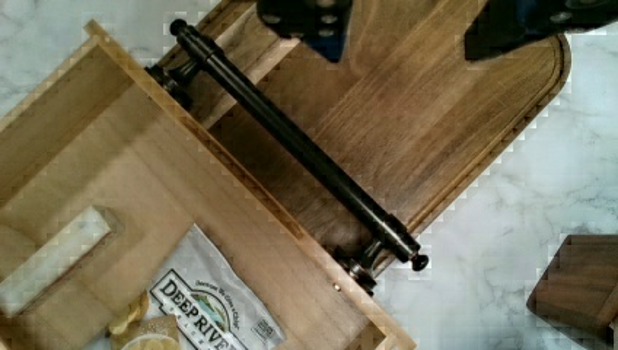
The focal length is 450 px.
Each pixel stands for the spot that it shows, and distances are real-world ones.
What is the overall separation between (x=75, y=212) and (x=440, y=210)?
350 millimetres

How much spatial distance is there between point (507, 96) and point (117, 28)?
40.9 centimetres

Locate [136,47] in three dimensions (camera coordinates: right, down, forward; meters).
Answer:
(-0.189, -0.129, 0.474)

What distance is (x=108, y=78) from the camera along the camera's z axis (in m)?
0.408

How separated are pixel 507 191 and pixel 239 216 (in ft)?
0.866

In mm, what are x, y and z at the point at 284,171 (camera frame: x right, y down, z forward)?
(-31, 1, 447)

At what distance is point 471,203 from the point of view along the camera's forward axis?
44.6 cm

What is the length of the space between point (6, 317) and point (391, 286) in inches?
13.76

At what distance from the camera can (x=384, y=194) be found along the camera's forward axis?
1.445 ft

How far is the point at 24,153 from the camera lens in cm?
39.5

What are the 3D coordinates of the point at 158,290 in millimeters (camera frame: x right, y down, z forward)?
(-136, 104, 389)

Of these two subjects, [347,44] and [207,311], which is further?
[347,44]

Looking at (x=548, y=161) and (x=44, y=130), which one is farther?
(x=548, y=161)

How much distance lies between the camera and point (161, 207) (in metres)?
0.429

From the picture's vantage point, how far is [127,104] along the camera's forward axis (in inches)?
17.47

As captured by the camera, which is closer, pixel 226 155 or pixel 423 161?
pixel 226 155

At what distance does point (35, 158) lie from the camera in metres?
0.413

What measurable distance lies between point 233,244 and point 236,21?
0.751ft

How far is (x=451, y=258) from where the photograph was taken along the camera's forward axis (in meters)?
0.441

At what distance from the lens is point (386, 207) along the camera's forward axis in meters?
0.438
